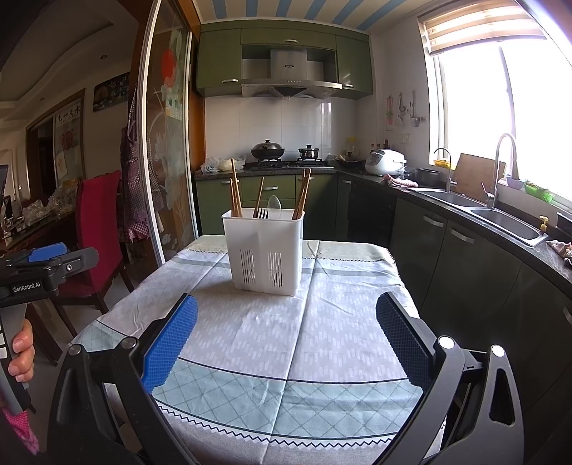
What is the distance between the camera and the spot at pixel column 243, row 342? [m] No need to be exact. I'd estimate 0.31 m.
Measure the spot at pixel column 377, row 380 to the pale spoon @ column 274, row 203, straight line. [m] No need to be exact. Around 0.35 m.
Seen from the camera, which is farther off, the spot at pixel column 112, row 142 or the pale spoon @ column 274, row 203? Looks like the spot at pixel column 112, row 142.
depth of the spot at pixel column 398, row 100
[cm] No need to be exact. 154 cm, roughly.
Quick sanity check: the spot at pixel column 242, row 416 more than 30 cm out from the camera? No.
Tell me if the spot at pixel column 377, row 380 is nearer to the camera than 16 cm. No.
